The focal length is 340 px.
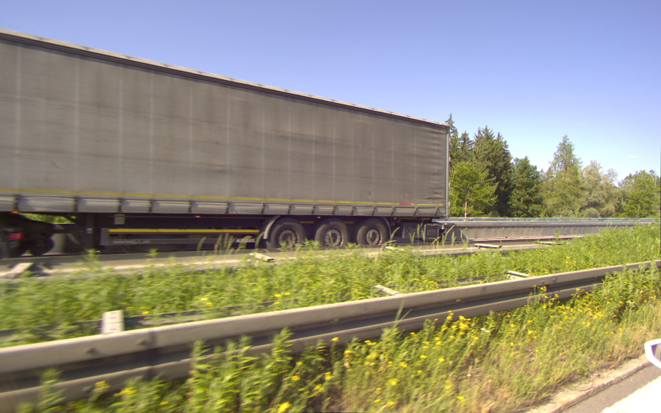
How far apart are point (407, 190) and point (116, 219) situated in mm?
7585

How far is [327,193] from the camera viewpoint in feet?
28.6

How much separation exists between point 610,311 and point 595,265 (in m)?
0.64

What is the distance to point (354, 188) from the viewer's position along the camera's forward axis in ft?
30.1

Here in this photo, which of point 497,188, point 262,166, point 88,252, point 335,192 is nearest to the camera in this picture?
point 88,252

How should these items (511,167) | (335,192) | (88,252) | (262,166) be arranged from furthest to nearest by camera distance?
(511,167)
(335,192)
(262,166)
(88,252)

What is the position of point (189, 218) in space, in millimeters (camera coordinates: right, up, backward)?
(-3215, -203, -7590)

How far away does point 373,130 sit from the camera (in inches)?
374

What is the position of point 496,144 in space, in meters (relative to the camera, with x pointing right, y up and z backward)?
(34.95, 13.21, -72.40)

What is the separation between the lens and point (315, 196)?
27.9 ft

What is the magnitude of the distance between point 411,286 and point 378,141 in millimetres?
6808

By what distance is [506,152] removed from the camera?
7261 cm

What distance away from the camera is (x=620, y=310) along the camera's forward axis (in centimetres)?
423

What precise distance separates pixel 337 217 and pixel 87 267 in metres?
6.75

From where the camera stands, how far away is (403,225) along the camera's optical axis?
403 inches

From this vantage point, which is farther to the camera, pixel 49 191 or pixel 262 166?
pixel 262 166

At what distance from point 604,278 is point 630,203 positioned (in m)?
65.9

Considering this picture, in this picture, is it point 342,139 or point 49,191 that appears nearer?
point 49,191

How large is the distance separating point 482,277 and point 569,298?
1.49 m

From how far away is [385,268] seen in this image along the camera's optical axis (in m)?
3.58

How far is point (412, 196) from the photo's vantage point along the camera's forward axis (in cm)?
1029

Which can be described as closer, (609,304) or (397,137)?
(609,304)

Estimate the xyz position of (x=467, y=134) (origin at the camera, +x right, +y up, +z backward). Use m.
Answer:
(4.52, 2.43, -11.44)
